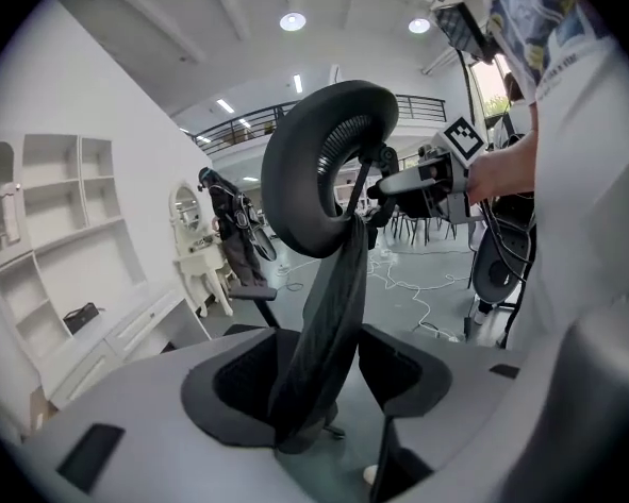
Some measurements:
Relative to the camera, the spot at (252, 249) sits at a depth of 1.76 m.
When the spot at (401, 247) and the spot at (226, 196) are compared by camera distance, the farther is the spot at (401, 247).
Between the spot at (298, 277) and the spot at (248, 121), the more distant from the lens is the spot at (248, 121).
Seen from the camera, the spot at (401, 323) lies at a depth of 1.12 m.
The spot at (187, 152) appears at a camera distance of 1.69 m.
Going straight from the spot at (187, 152) to the spot at (226, 196) covers 1.20 m.
